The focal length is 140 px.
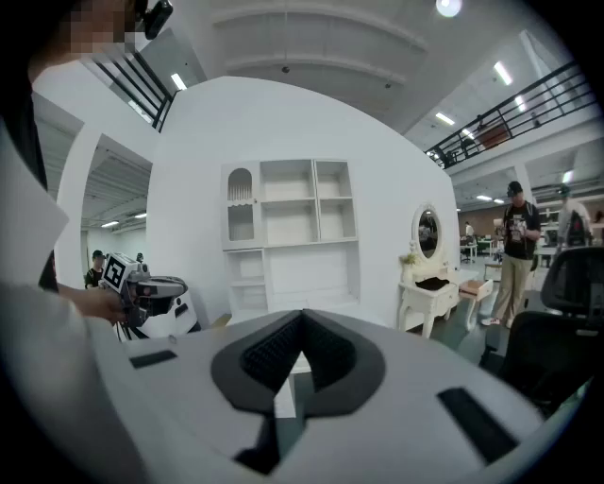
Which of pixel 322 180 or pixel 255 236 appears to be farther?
pixel 322 180

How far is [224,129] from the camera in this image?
1.111 m

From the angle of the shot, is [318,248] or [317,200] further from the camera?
[318,248]

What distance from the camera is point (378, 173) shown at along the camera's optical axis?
127.0 cm

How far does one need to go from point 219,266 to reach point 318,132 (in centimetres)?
156.2

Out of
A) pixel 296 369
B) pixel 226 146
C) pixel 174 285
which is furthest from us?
pixel 226 146

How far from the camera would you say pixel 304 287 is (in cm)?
121.9

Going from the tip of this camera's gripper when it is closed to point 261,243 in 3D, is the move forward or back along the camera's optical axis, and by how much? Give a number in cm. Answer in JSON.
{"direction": "forward", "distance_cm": 83.1}

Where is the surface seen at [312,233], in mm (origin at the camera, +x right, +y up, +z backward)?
(92, 57, -1183)

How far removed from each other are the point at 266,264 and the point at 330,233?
601 mm

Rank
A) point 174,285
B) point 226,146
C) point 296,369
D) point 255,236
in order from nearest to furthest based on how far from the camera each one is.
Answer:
point 174,285, point 296,369, point 255,236, point 226,146

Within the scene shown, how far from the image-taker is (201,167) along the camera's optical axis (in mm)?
1104

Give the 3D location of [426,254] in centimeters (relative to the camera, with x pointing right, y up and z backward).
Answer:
(144.7, -16.3, -134.8)

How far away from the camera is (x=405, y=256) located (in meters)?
1.267

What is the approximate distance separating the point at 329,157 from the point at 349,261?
972 millimetres

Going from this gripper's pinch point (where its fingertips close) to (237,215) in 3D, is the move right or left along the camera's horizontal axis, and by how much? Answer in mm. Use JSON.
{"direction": "left", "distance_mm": 445}

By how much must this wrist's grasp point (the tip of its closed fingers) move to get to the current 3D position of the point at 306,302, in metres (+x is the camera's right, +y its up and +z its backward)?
(0.044, -0.469, -1.034)

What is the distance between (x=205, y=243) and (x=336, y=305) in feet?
4.017

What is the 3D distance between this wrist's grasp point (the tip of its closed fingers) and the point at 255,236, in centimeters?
88.6

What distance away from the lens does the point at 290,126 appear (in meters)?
1.174

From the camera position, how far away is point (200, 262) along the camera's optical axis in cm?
112.4

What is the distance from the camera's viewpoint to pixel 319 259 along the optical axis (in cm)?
122.8

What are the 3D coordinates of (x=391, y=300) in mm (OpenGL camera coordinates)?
(948, -630, -1306)

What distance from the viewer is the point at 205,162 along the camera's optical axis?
110.6 cm

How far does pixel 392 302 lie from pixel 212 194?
207.1 cm

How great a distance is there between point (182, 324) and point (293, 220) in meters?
1.217

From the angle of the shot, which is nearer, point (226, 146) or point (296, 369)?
point (296, 369)
